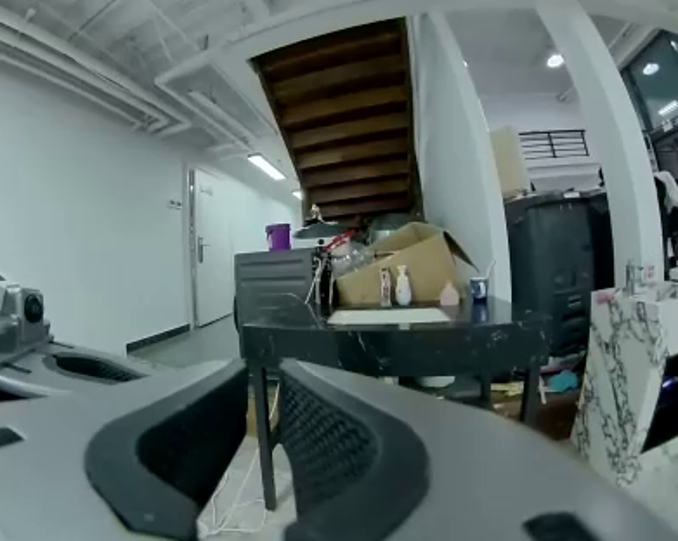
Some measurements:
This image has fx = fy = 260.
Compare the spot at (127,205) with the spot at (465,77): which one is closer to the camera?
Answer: The spot at (465,77).
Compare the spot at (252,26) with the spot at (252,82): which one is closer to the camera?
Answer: The spot at (252,26).
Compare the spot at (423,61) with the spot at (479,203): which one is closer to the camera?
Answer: The spot at (479,203).
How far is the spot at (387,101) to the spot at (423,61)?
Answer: About 0.47 metres.
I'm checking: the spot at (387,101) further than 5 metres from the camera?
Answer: No.
